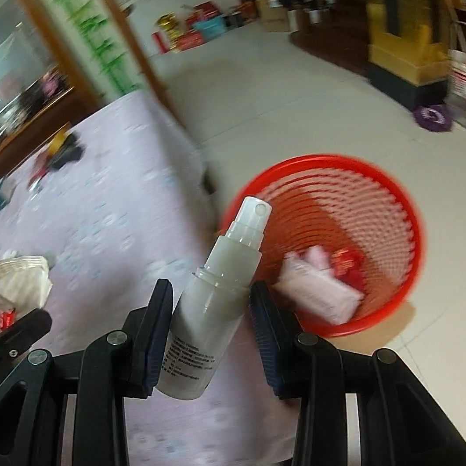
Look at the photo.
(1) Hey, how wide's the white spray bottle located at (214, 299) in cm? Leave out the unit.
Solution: 2.8
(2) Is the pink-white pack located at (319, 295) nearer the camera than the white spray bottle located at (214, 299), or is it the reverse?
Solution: white spray bottle
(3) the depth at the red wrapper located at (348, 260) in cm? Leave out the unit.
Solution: 34.7
